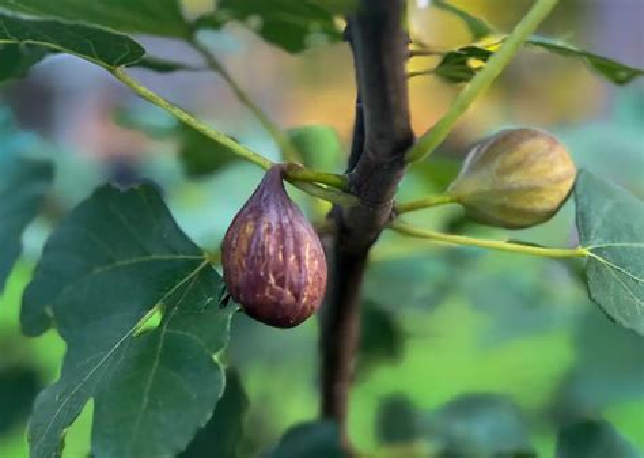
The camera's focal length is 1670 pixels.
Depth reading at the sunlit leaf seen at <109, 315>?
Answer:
68.5 cm
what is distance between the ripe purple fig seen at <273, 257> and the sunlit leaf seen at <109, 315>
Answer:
9.9 cm
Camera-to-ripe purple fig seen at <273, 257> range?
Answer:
62.0 cm
